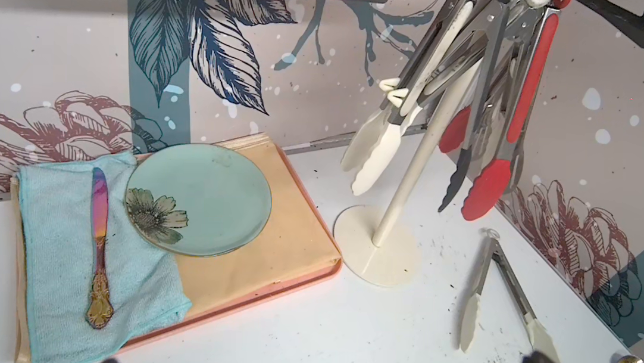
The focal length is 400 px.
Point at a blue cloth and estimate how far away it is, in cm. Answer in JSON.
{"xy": [149, 302], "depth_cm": 42.5}
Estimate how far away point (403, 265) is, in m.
0.607
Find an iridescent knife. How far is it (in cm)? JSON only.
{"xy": [98, 295], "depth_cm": 44.2}
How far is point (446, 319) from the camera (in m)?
0.561
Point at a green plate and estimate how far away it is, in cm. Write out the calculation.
Location: (197, 198)
Opposite edges: (125, 199), (271, 199)
Apparent size = 271 − 125 = 146 px
Physical size ≈ 19.6 cm
Distance from the camera = focal length × physical size / apparent size = 400 × 19.6 / 146 = 53.7 cm
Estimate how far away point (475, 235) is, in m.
0.703
